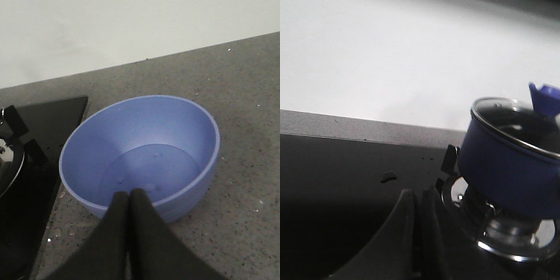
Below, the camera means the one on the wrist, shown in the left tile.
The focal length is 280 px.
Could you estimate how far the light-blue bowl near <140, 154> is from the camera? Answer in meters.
Approximately 0.333 m.
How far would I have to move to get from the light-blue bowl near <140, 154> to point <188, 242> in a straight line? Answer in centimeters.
~11.3 cm
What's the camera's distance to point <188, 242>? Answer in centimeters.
Point <188, 242> sits about 25.9 cm away.
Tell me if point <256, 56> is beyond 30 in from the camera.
No.
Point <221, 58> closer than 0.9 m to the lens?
Yes.
